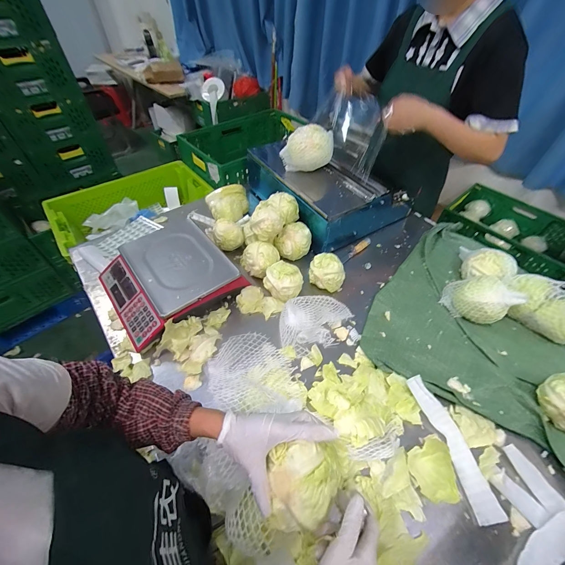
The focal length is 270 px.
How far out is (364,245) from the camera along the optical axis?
886 mm

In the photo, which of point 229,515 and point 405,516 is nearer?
point 229,515

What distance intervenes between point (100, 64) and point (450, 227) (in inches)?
88.51

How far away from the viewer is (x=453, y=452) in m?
0.526

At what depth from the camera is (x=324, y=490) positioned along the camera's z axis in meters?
0.347

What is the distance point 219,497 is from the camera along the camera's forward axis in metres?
0.431

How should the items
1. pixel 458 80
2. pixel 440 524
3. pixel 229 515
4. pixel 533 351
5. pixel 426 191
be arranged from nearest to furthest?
1. pixel 229 515
2. pixel 440 524
3. pixel 533 351
4. pixel 458 80
5. pixel 426 191

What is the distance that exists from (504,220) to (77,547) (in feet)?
6.317

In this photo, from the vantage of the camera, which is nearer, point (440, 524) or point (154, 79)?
point (440, 524)

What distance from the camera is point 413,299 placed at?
0.773 m

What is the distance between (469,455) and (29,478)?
2.171 ft

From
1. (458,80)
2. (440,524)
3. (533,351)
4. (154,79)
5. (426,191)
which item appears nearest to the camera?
(440,524)

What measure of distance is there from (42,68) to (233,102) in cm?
115.9

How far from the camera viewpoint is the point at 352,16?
1530 mm

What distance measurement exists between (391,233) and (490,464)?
2.359 feet

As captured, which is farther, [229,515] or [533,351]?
[533,351]

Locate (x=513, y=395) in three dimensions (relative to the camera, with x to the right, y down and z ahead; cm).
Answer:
(49.5, 24.3, 57.8)

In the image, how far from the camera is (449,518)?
47.1cm

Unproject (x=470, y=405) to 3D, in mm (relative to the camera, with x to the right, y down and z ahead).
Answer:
(401, 262, 574)

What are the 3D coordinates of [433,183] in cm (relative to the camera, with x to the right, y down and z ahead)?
(56.8, -37.4, 101.7)

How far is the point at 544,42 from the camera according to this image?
1.068 metres

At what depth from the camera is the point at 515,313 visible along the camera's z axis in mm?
706

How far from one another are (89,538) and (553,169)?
6.063ft
